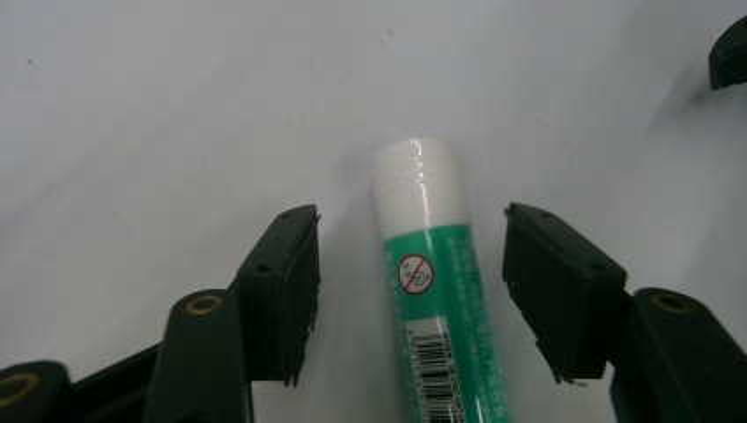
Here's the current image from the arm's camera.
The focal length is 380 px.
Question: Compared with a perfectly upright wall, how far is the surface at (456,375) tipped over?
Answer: ~76 deg

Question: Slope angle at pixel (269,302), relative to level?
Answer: ~22 deg

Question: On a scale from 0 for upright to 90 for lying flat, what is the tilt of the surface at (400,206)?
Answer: ~53 deg

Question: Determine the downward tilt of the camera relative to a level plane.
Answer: ~75 deg

